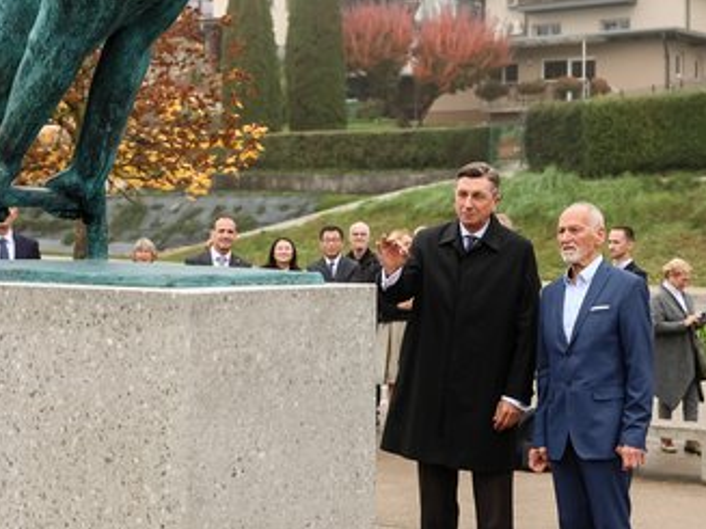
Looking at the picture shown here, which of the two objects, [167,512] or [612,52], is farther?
[612,52]

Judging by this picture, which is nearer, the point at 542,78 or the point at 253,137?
the point at 253,137

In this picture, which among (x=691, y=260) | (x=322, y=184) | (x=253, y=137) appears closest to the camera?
(x=253, y=137)

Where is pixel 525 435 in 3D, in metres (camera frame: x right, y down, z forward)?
(0.86, 0.85, 7.15)

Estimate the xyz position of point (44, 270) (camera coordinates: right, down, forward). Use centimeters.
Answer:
(-80, 2, 366)

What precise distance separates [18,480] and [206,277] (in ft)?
2.14

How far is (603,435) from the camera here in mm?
5937

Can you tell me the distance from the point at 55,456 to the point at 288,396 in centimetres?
57

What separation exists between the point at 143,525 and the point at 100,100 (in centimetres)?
142

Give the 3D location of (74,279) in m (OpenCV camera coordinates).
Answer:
(-0.69, 0.04, 3.52)

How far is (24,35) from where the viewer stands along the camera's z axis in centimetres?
397

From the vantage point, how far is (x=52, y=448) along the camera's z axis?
3315 mm

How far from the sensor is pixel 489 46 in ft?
189

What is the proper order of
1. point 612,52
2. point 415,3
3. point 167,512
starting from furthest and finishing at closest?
point 415,3 → point 612,52 → point 167,512

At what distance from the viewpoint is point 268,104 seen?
51.0m

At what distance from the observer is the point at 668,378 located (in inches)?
446

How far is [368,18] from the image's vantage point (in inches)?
2380

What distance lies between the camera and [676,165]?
3717 centimetres

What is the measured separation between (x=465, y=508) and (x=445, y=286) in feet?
9.91

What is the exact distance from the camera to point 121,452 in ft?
10.6

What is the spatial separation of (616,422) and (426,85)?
173ft

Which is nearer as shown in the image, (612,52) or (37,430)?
(37,430)

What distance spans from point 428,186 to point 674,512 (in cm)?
3130
